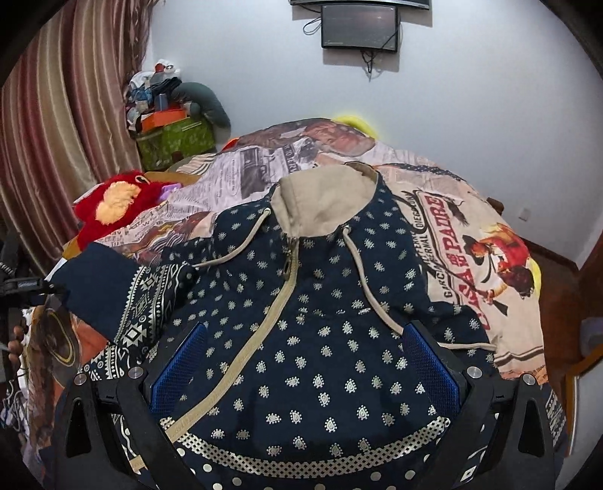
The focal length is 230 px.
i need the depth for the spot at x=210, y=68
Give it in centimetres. 115.3
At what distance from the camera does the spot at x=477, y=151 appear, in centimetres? 95.9
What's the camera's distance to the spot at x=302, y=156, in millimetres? 512
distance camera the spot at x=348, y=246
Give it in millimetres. 248
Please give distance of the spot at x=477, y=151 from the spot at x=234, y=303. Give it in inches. 57.1
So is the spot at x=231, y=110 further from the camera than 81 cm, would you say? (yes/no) Yes.
